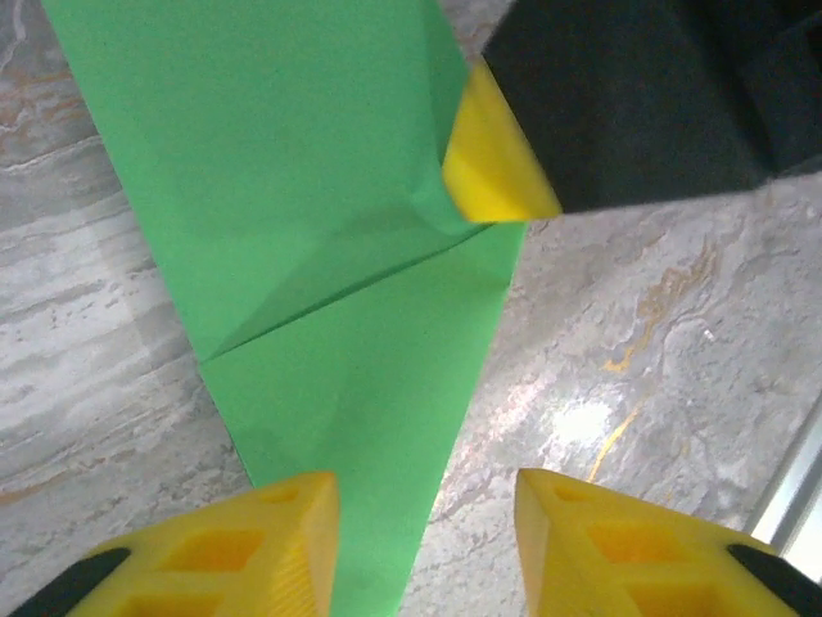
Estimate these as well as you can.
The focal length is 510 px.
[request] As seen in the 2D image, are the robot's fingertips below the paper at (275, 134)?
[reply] yes
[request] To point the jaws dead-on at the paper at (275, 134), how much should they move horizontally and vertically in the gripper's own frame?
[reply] left: 4.1 cm, up: 5.5 cm
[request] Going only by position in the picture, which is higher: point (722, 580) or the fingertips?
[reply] the fingertips
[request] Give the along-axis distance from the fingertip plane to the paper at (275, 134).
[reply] 7.6 cm
